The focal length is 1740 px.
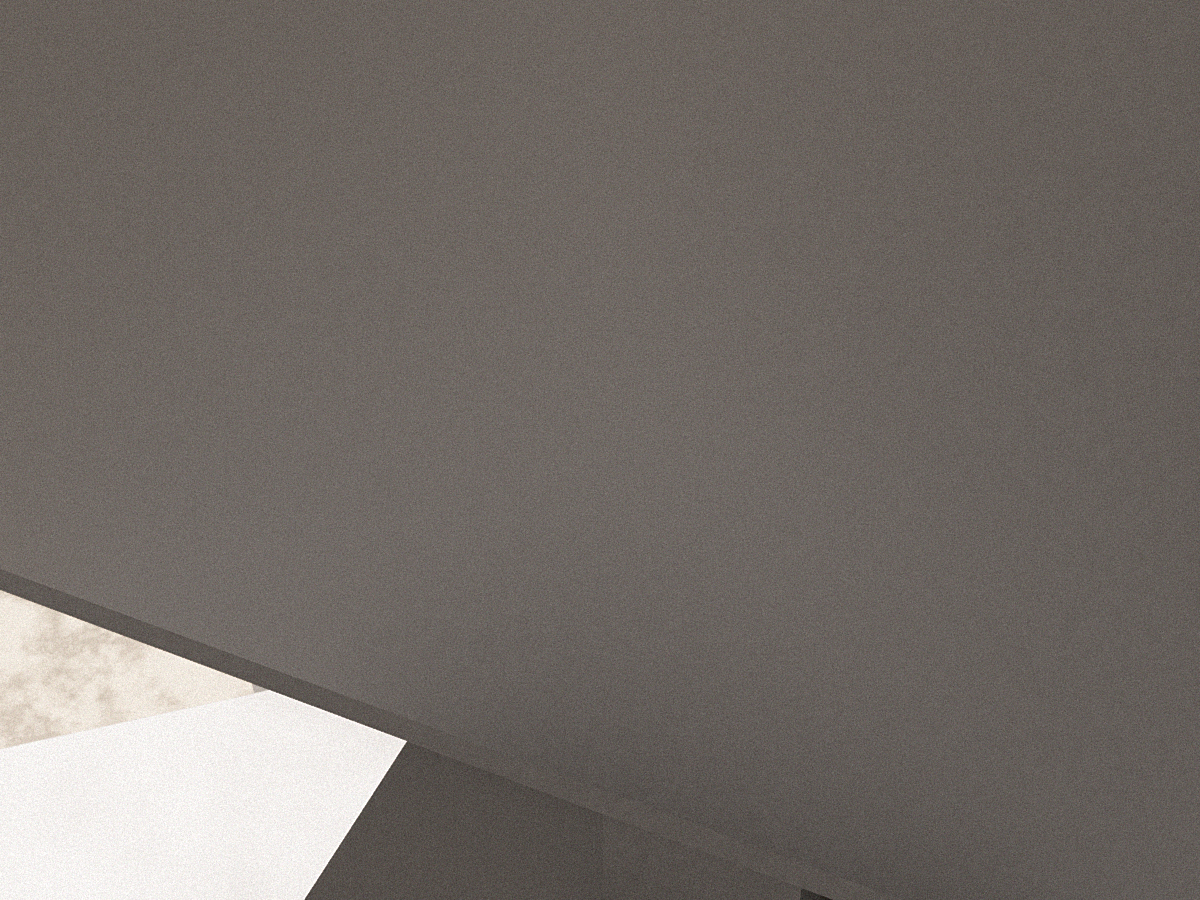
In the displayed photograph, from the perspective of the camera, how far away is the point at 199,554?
43.9 centimetres

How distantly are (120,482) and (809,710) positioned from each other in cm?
18.0

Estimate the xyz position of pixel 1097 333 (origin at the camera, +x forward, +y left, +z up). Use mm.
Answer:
(284, -81, 19)

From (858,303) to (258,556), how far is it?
0.19 metres

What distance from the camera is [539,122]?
30.4 centimetres

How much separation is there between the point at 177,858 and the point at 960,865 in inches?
9.72

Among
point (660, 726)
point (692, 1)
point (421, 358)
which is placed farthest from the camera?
point (660, 726)

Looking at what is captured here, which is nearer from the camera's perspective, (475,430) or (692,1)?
(692,1)

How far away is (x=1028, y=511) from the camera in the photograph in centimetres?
31.5

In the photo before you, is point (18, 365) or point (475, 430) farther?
point (18, 365)

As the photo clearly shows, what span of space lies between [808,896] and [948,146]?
250 millimetres

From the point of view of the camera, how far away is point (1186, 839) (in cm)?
35.4

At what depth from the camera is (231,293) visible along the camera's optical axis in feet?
1.21

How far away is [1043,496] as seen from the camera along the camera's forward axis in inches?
12.26

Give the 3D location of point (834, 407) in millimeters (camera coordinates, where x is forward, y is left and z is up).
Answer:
(318, -43, 8)

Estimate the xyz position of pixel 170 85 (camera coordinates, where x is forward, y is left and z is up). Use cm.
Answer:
(33.6, 8.3, 7.0)

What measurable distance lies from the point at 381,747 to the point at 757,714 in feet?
0.65

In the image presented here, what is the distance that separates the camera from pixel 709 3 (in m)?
0.28

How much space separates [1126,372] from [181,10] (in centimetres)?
18.1

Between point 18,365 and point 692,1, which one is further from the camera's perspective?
point 18,365

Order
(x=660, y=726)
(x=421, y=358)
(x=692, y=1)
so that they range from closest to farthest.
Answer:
1. (x=692, y=1)
2. (x=421, y=358)
3. (x=660, y=726)

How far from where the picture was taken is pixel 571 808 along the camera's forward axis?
0.52 m

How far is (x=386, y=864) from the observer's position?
0.51 m
